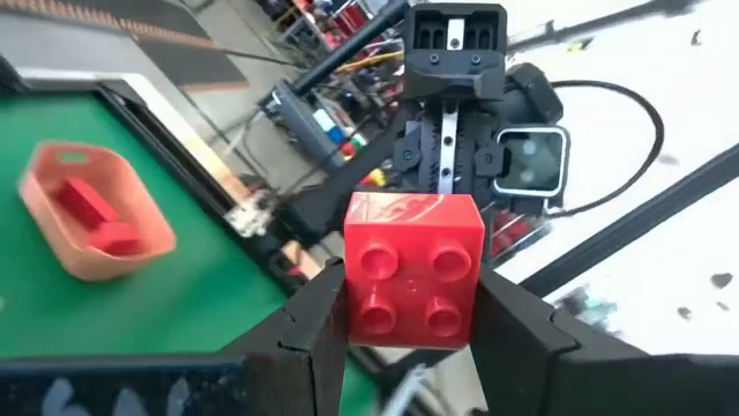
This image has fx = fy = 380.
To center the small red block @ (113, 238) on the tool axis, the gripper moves 11.3 inches to the left and 4.2 inches down.
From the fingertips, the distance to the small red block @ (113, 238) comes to 15.9 inches.
